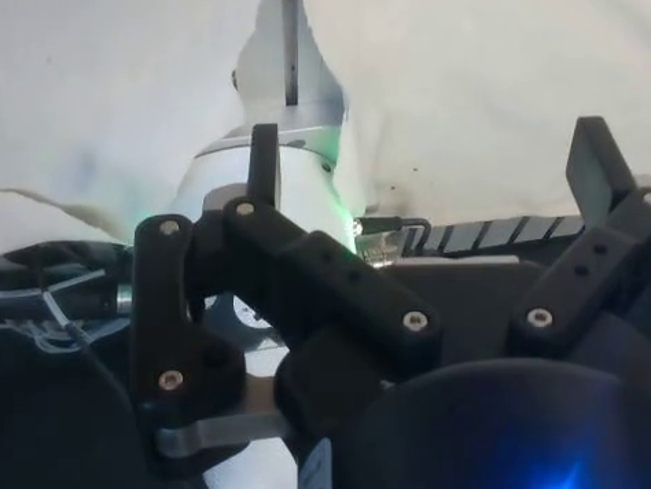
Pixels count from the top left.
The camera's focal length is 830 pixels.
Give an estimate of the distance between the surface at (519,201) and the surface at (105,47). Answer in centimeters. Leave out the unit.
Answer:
44.9
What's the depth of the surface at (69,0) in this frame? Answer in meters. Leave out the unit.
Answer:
0.446
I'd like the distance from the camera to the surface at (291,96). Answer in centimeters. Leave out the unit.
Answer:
57.2
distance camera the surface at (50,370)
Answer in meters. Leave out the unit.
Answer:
0.897
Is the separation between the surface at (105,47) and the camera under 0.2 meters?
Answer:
nope
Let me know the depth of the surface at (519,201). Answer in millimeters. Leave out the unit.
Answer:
799
